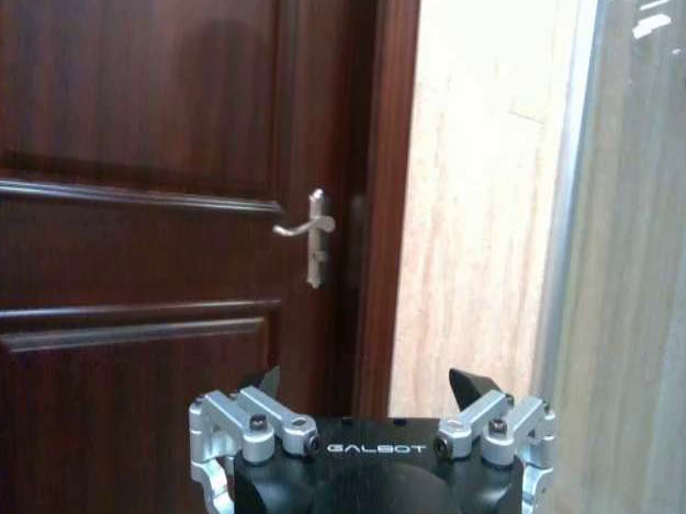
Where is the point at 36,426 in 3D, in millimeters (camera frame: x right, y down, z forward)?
(-480, 200, 564)

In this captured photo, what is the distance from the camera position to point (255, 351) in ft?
2.325

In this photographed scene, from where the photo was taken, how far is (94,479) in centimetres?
61.5

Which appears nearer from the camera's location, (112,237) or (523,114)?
(112,237)

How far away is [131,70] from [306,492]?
61.5 cm

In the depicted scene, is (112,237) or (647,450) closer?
(112,237)

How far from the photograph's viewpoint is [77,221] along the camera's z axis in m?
0.554

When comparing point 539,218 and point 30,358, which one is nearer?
point 30,358

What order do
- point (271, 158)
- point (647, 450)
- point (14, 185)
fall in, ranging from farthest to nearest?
point (647, 450), point (271, 158), point (14, 185)

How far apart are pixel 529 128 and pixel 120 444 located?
975 millimetres

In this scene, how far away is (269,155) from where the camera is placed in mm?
672

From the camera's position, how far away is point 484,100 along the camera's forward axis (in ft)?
2.510

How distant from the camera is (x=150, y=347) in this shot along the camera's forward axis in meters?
0.624

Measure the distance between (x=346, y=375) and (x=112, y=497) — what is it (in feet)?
1.457

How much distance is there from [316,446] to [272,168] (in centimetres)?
59.3

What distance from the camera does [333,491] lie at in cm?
11.0

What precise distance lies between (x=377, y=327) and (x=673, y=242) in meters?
0.637

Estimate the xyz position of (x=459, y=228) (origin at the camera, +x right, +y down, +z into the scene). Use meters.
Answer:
(0.251, -0.046, 0.773)

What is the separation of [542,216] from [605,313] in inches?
8.73

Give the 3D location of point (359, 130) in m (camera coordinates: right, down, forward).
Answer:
(0.031, -0.180, 0.687)

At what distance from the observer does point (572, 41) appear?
2.851ft

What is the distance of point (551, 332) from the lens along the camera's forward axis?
3.048 ft

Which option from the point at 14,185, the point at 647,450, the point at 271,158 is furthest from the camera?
the point at 647,450
